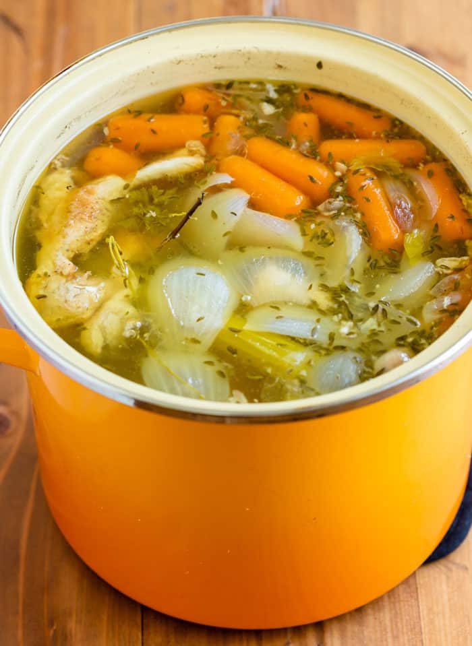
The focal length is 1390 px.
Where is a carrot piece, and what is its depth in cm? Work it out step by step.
Pixel: (372, 149)
Endpoints: (318, 149), (425, 151)
Apparent size = sqrt((425 - 318)^2 + (151 - 149)^2) = 107 px
Real size: about 5.6 cm
Depth = focal length * real size / apparent size = 1390 * 5.6 / 107 = 72.7 cm
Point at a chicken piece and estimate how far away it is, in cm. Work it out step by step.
Pixel: (69, 241)
Endpoints: (56, 327), (69, 170)
Apparent size = sqrt((69 - 56)^2 + (327 - 170)^2) = 158 px
Real size: about 7.8 cm
Depth = focal length * real size / apparent size = 1390 * 7.8 / 158 = 68.6 cm
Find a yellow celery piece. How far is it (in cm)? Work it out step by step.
Pixel: (261, 349)
Endpoints: (217, 336), (308, 364)
Apparent size = sqrt((308 - 217)^2 + (364 - 336)^2) = 95 px
Real size: about 4.4 cm
Depth = focal length * real size / apparent size = 1390 * 4.4 / 95 = 64.4 cm
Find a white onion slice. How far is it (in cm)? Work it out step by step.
Pixel: (298, 324)
Endpoints: (247, 314), (356, 335)
Apparent size = sqrt((356 - 247)^2 + (335 - 314)^2) = 111 px
Real size: about 5.2 cm
Depth = focal length * real size / apparent size = 1390 * 5.2 / 111 = 65.1 cm
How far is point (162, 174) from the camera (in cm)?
72.0
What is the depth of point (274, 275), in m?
0.668
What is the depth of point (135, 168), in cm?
72.9
